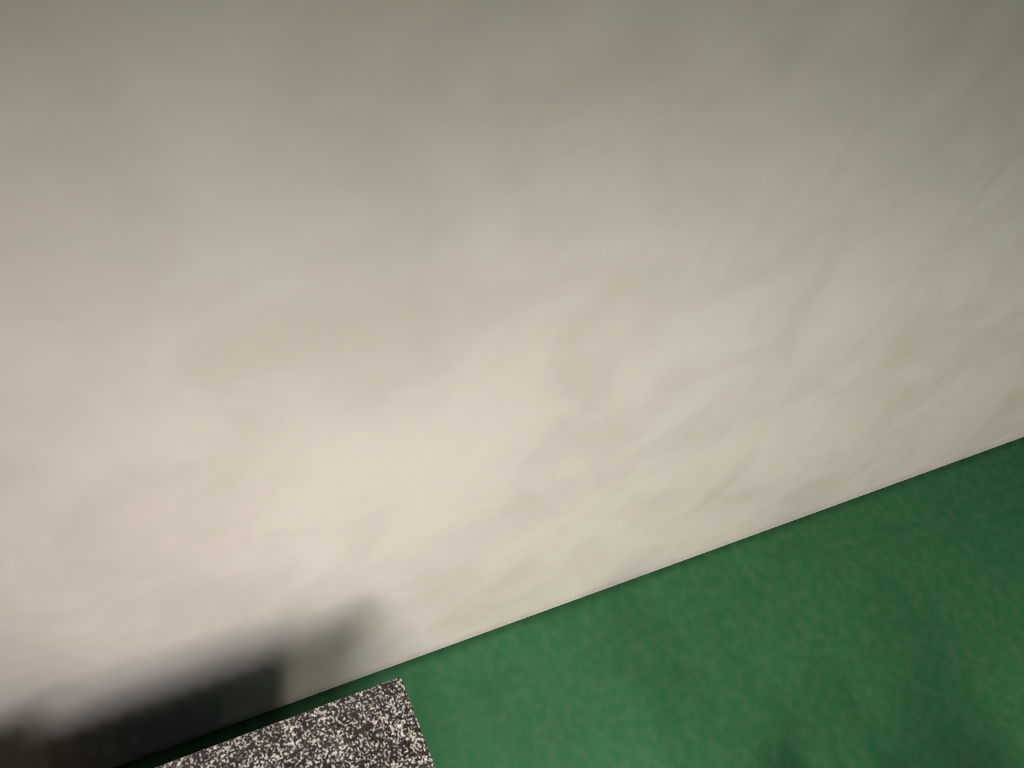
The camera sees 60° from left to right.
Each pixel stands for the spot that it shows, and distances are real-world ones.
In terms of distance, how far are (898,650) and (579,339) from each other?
2514mm

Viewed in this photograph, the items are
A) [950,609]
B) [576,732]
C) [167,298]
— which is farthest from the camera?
[950,609]

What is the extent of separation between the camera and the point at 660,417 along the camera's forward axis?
97.20 inches

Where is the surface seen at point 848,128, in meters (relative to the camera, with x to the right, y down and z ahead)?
(0.675, -0.512, 1.772)

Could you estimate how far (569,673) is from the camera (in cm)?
326.8

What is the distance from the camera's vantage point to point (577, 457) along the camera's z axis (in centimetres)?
243.9

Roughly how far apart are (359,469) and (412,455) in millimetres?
128

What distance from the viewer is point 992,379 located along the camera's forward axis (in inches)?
140.25

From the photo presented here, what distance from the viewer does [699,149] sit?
1.621 meters

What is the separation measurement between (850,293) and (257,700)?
218.6cm

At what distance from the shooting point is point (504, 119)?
4.465 feet

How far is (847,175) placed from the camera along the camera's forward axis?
1907mm

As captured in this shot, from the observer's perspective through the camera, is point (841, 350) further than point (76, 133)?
Yes

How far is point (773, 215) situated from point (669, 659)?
2.056 meters

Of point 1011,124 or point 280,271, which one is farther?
point 1011,124

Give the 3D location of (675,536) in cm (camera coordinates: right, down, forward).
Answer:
(62.6, 58.4, 338.1)

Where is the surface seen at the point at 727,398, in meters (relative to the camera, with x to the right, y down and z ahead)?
(0.626, 0.042, 2.566)

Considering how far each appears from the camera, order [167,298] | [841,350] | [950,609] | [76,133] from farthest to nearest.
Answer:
1. [950,609]
2. [841,350]
3. [167,298]
4. [76,133]

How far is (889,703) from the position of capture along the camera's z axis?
3.475 m

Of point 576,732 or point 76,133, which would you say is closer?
point 76,133

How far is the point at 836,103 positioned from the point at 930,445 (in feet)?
8.871

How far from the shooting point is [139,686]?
2.379 metres

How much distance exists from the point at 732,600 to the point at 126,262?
2.960m
